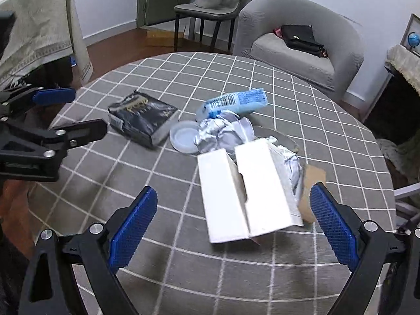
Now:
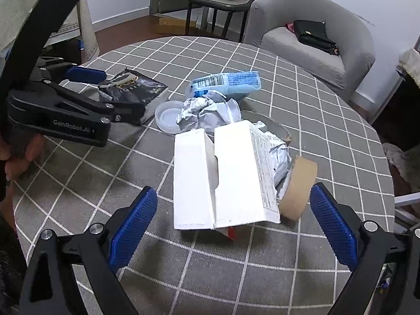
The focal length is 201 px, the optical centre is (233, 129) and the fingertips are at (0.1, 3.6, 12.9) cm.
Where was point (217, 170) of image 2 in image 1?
[244, 186]
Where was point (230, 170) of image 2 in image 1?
[257, 185]
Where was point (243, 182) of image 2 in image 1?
[270, 195]
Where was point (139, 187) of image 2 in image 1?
[165, 208]
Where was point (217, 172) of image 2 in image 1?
[244, 187]
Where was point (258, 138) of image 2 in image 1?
[274, 153]
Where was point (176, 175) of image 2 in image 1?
[206, 194]
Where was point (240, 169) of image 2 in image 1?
[265, 184]
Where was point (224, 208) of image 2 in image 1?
[255, 219]
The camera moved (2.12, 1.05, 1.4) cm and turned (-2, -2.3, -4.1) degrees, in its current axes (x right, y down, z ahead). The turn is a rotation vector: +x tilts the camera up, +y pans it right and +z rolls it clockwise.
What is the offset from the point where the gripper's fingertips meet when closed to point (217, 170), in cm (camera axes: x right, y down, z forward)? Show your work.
In image 1: (244, 186)
Lens distortion: small
Without the rotation = (244, 186) rotated by (2, 2.3, 4.1) degrees = (248, 180)
Shift in x = 248 - 217 = 31 px
Pixels from centre = 248 - 233 = 15 px
Depth = (focal length × move right - pixels from centre × move ahead) / shift = (201 × 2.12 - 15 × 1.4) / 31 = (426.12 - 21) / 31 = 405.12 / 31 = 13.1 cm
Right of the camera = (x - centre x) × depth / focal length = (217 - 233) × 13.1 / 201 = -1.0 cm
Down from the camera = (y - centre y) × depth / focal length = (170 - 129) × 13.1 / 201 = 2.7 cm
Offset = (right, down, depth) - fingertips = (-1.0, 2.7, 13.1) - (0.1, 3.6, 12.9) = (-1.1, -0.9, 0.2) cm
Between the fingers? yes
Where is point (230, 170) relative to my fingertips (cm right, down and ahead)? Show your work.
In image 1: (257, 185)
Lens distortion: small
Without the rotation = (257, 185) rotated by (2, 2.3, 4.1) degrees = (261, 180)
Shift in x = 261 - 230 = 31 px
Pixels from centre = 261 - 233 = 28 px
Depth = (focal length × move right - pixels from centre × move ahead) / shift = (201 × 2.12 - 28 × 1.4) / 31 = (426.12 - 39.2) / 31 = 386.92 / 31 = 12.5 cm
Right of the camera = (x - centre x) × depth / focal length = (230 - 233) × 12.5 / 201 = -0.2 cm
Down from the camera = (y - centre y) × depth / focal length = (170 - 129) × 12.5 / 201 = 2.5 cm
Offset = (right, down, depth) - fingertips = (-0.2, 2.5, 12.5) - (0.1, 3.6, 12.9) = (-0.3, -1.1, -0.4) cm
Between the fingers? maybe
